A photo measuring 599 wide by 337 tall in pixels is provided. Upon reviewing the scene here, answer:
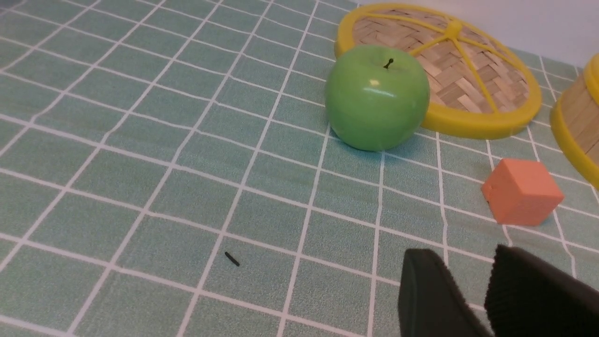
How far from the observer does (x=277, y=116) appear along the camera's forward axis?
343 millimetres

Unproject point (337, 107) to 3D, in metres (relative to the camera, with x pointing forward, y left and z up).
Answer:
(0.307, -0.025, 0.048)

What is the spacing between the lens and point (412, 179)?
0.326 metres

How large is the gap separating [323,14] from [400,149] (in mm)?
212

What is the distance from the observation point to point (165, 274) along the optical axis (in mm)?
229

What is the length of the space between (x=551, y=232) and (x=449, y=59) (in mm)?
181

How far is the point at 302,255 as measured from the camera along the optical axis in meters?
0.257

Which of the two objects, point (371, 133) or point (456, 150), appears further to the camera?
point (456, 150)

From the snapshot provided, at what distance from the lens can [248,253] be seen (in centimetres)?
25.0

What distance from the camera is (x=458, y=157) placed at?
0.359 metres

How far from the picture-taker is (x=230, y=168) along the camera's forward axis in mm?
294

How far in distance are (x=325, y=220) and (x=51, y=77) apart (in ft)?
0.756

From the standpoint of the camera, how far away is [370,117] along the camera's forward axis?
0.296 meters

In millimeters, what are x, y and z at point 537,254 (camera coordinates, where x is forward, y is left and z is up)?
(302, -167, -57)

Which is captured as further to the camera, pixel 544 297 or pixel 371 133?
pixel 371 133

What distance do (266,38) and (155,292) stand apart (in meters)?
0.281

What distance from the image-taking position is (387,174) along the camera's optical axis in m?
0.324

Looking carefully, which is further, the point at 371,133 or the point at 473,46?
the point at 473,46

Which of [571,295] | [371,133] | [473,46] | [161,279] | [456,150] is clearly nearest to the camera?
[571,295]

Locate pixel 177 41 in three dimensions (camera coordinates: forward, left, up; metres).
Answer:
(0.384, 0.113, 0.120)

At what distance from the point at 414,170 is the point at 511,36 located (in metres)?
0.295

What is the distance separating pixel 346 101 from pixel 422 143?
0.319ft

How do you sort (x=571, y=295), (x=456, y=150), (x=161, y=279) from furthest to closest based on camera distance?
(x=456, y=150), (x=161, y=279), (x=571, y=295)
